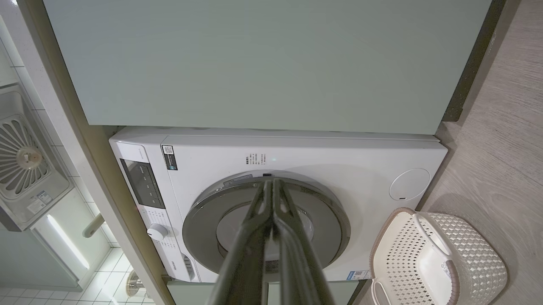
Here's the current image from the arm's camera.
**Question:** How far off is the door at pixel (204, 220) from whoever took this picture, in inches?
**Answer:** 22.1 inches.

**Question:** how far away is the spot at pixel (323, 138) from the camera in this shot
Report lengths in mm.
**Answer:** 493 millimetres.

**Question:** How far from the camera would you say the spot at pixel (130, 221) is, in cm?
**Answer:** 59.4 centimetres.

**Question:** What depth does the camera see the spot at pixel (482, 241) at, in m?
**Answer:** 0.409 metres.

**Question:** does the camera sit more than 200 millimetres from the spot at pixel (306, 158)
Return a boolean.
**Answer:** True

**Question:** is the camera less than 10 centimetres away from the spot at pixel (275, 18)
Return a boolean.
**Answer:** False

